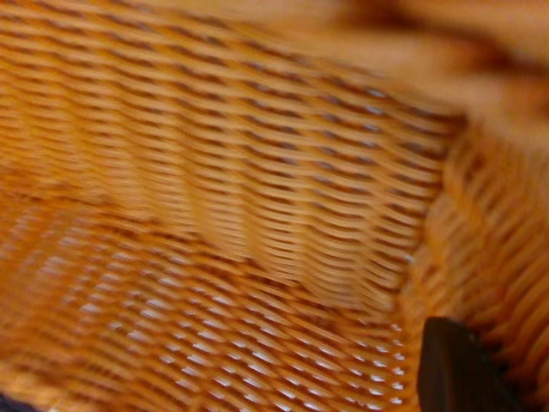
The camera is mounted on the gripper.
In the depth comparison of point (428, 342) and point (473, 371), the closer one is point (473, 371).
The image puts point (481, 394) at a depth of 9.0cm.
